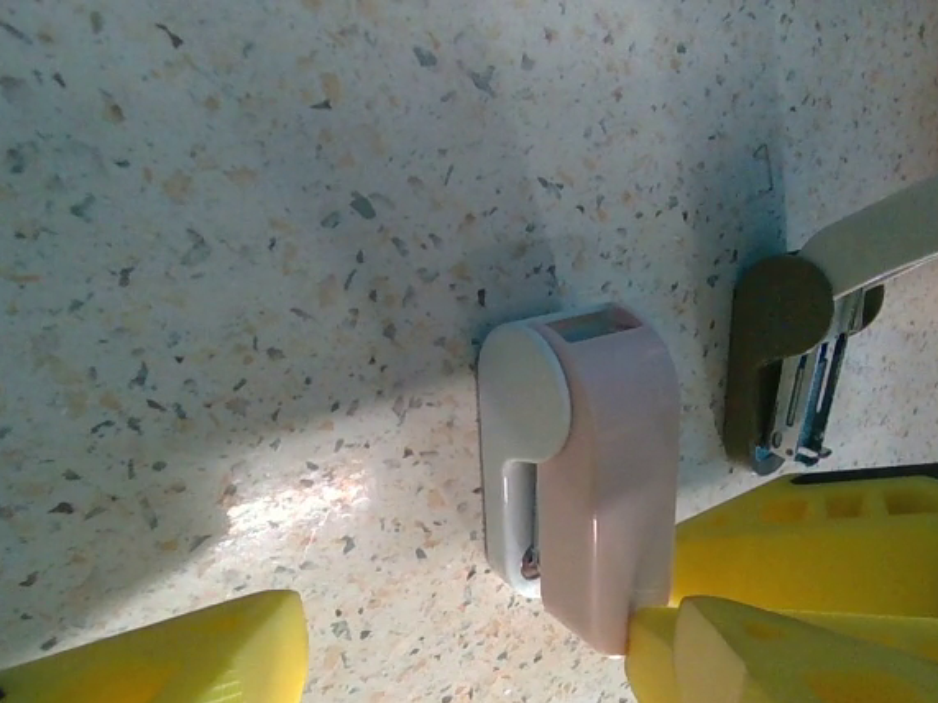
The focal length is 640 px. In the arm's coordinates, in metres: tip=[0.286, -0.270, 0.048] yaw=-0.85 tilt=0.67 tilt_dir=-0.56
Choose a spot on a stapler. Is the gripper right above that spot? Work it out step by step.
Stapler: pixel (799, 304)
Spot straight below the gripper: (371, 528)
Offset right in the picture ~ 0.106 m
Offset up in the picture ~ 0.036 m
Picture right, in the arm's axes = (cos(yaw), sin(yaw)) = (cos(-0.85), sin(-0.85)) = (0.660, -0.751)
Picture up, in the arm's axes = (-sin(yaw), cos(yaw)) = (0.751, 0.660)
Move = offset right * picture right + offset up * picture up = 0.106 * (0.660, -0.751) + 0.036 * (0.751, 0.660) = (0.097, -0.056) m
Target = tip + move = (0.286, -0.270) + (0.097, -0.056) = (0.383, -0.326) m
Length of the move = sqrt(0.097**2 + (-0.056)**2) = 0.112 m
Lined up (within 0.02 m)? 0.112 >= 0.02, so no
